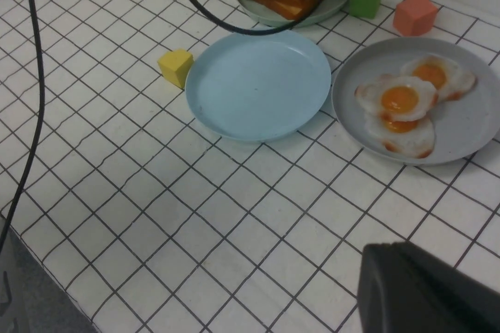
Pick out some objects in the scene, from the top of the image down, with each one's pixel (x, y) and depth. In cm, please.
- yellow block: [175, 65]; 55.5 cm
- fried egg: [452, 81]; 50.0 cm
- light blue plate: [241, 87]; 56.0 cm
- fried egg: [389, 97]; 49.6 cm
- fried egg: [415, 139]; 47.2 cm

